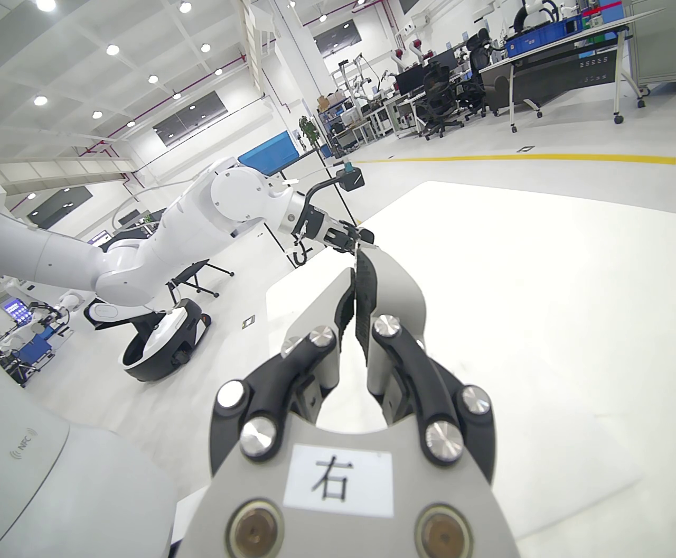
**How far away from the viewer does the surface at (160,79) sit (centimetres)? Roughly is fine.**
453 centimetres

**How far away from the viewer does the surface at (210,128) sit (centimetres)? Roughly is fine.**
576 centimetres

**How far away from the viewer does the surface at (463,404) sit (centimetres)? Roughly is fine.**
7 centimetres

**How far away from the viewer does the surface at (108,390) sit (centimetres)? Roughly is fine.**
256 centimetres

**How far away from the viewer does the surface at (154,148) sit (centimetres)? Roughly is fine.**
566 centimetres

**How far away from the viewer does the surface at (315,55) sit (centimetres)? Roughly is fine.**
424 centimetres

